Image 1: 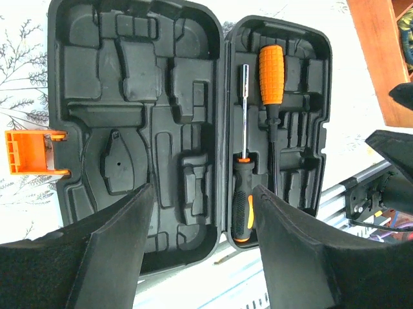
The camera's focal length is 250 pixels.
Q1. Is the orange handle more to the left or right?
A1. right

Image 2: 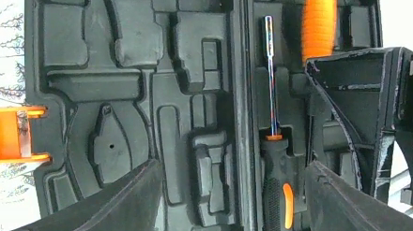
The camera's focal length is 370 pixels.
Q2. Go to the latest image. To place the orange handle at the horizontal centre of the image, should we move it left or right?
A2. left

